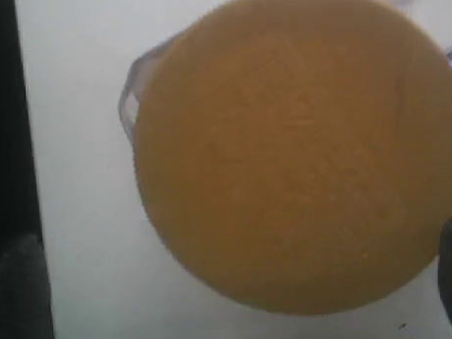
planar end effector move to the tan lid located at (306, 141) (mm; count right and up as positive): [19, 25]
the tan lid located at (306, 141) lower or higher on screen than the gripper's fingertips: higher
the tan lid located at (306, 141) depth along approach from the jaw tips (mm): 25
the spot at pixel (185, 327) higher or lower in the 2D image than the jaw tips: lower
